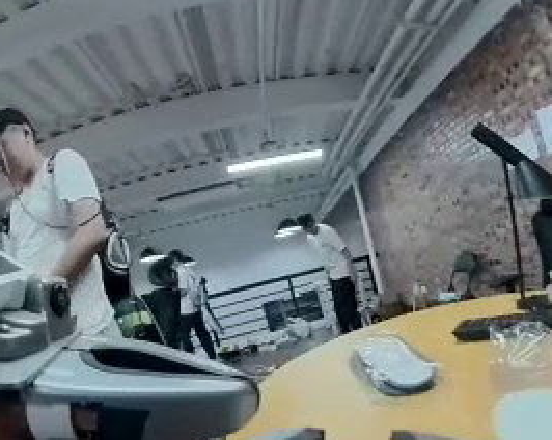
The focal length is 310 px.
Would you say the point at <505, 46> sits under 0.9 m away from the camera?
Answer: No.
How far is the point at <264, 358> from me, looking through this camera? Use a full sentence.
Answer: The distance between the camera and the point at <264, 358> comes out to 3.86 m.
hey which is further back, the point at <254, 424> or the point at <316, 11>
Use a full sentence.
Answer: Between the point at <254, 424> and the point at <316, 11>, the greater distance from the camera belongs to the point at <316, 11>.
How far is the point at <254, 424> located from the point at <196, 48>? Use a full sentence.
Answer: The distance separating the point at <254, 424> and the point at <196, 48> is roughly 2.90 m.
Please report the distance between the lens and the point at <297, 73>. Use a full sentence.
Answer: The point at <297, 73> is at a depth of 3.30 m.
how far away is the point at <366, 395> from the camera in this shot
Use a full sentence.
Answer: The photo places the point at <366, 395> at a depth of 0.46 m.
